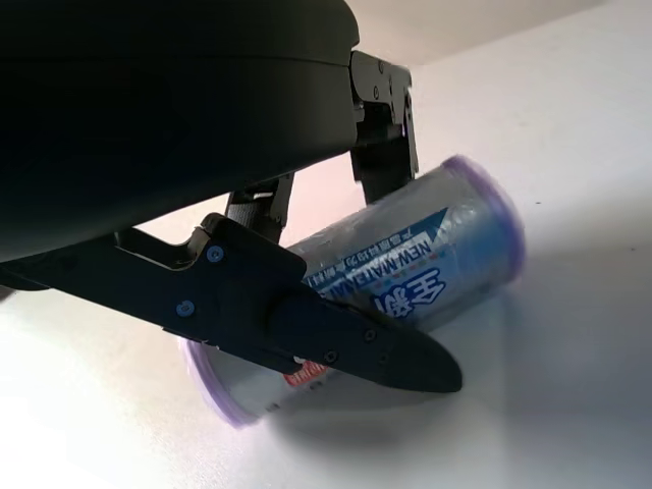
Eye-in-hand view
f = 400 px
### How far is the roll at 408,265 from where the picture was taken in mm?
123

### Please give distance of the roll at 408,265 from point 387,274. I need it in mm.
7

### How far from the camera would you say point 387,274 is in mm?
123

